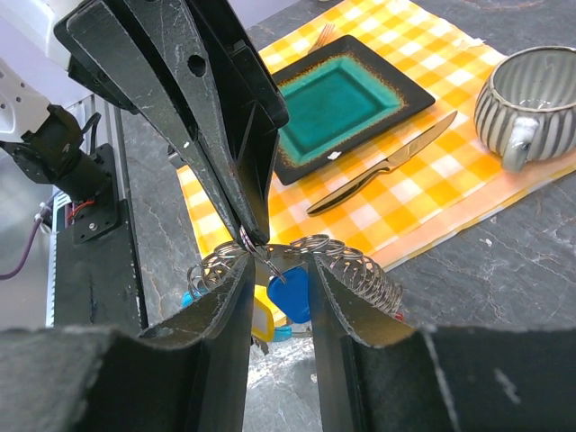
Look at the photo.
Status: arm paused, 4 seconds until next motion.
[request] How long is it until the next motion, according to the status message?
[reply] 4 seconds
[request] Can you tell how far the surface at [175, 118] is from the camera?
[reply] about 15.3 centimetres
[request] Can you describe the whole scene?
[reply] A wrist or gripper camera looks down on a grey stone-patterned tabletop, with dark gripper fingers at the bottom edge and another black robotic gripper reaching in from the upper left. A checkered cloth holds a place setting with a square plate and cutlery, and a striped mug stands to the right. Near the grippers are a metal wire object and some brightly coloured plastic pieces.
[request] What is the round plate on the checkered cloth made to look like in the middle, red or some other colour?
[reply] The plate is square, with a green centre.
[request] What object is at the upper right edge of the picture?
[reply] A grey striped mug
